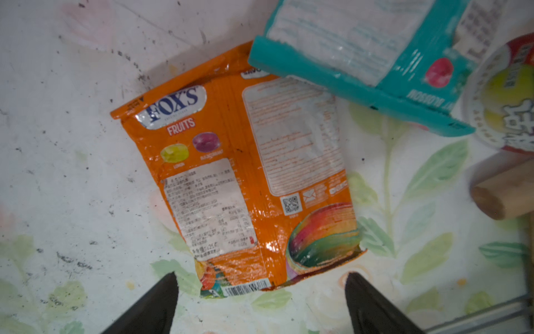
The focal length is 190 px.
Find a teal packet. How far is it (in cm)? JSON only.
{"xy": [393, 54], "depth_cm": 8.4}
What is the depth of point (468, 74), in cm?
9.9
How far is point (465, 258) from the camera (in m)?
0.162
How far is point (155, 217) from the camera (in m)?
0.154
